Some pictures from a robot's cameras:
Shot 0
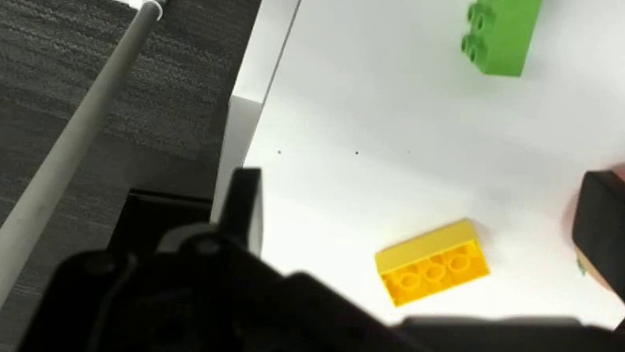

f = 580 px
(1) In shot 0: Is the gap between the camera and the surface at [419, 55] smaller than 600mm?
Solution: yes
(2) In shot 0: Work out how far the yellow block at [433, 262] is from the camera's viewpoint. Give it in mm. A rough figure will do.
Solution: 359mm
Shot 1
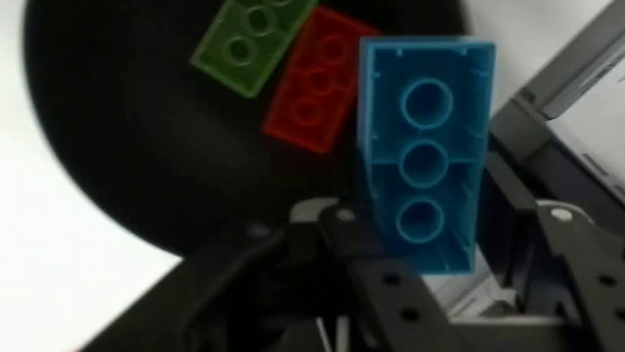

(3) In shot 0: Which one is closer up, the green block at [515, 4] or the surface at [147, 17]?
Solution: the green block at [515, 4]
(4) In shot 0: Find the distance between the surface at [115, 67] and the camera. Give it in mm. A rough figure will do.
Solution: 796mm
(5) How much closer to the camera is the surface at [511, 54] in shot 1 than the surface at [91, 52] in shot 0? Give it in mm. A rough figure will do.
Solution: 768mm
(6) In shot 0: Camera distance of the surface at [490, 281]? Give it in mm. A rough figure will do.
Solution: 397mm
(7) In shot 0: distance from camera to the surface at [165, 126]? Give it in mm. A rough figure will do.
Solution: 1143mm
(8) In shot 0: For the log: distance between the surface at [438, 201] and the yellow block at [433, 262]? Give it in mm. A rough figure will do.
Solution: 38mm
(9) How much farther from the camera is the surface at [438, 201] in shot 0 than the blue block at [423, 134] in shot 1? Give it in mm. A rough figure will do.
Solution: 206mm
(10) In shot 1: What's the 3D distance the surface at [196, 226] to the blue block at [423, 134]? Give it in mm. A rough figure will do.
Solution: 141mm
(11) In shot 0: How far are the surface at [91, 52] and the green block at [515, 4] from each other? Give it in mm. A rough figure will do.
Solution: 956mm
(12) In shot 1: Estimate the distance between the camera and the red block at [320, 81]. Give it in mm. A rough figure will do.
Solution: 253mm
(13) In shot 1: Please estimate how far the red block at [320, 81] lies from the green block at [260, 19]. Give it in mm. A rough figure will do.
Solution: 38mm
